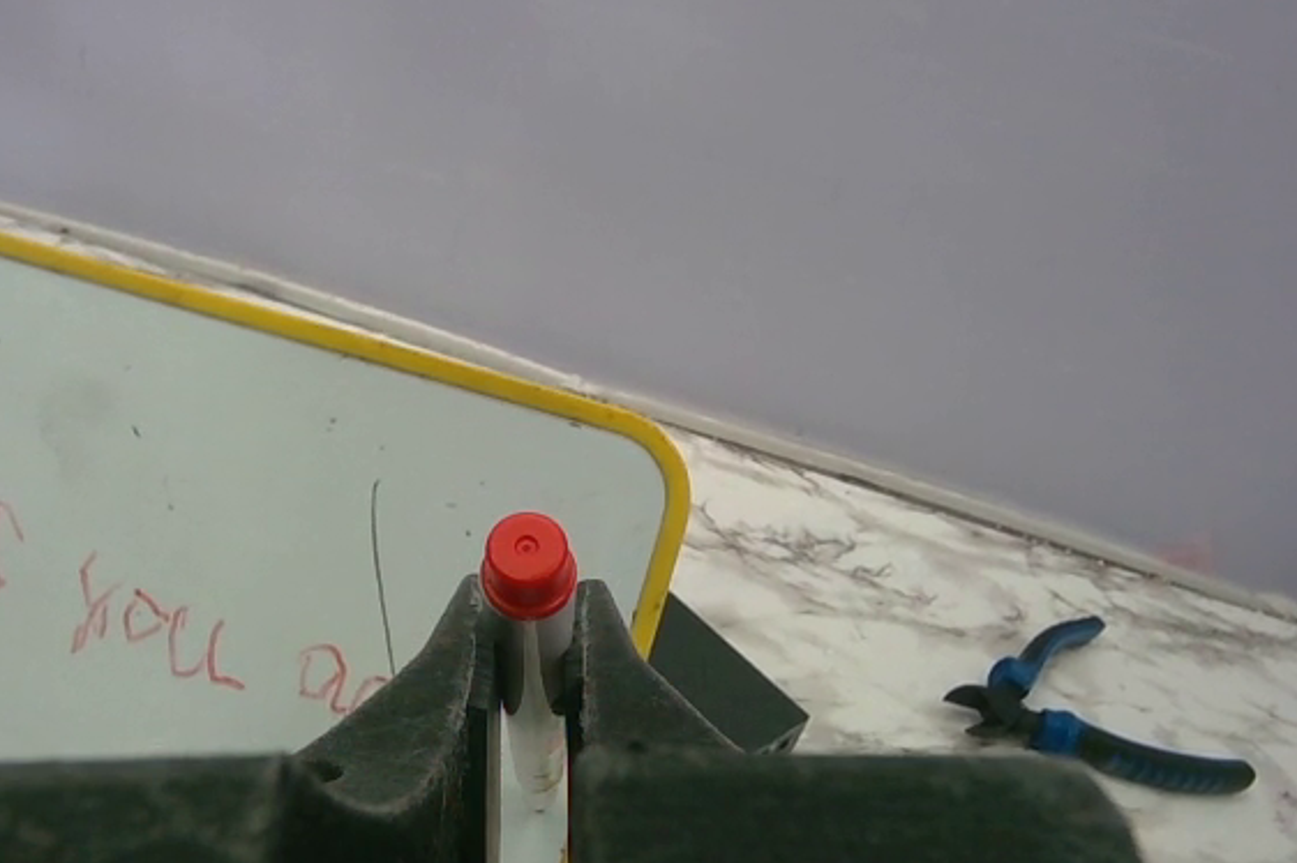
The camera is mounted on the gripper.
Operator: Leaving out the nearer of the pliers at x=1051, y=730 and the red marker cap at x=527, y=571 to the camera, is the red marker cap at x=527, y=571 the one left?
(A) no (B) yes
Robot: (A)
Operator: If they were matching objects, which would take up more pixels in this wrist-camera shot, the pliers at x=1051, y=730 or the red marker cap at x=527, y=571?
(A) the red marker cap (B) the pliers
Robot: (A)
Operator: Which edge of the photo, left or right, is the whiteboard at x=158, y=518 nearer to?
(A) left (B) right
Robot: (A)
Operator: If the photo were cut along a vertical line running between the pliers at x=1051, y=730 and the red marker cap at x=527, y=571, which piece would hold the pliers at x=1051, y=730, the left or right one?
(A) right (B) left
Robot: (A)
Operator: If the red marker cap at x=527, y=571 and the pliers at x=1051, y=730 swapped places, on which side of the red marker cap at x=527, y=571 would the pliers at x=1051, y=730 then be in the image, left or right?
(A) left (B) right
Robot: (A)
Operator: Measuring sideways from the whiteboard at x=158, y=518, which edge of the frame, left or right, could a ruler reach only in the longest distance?
(A) right (B) left
Robot: (A)
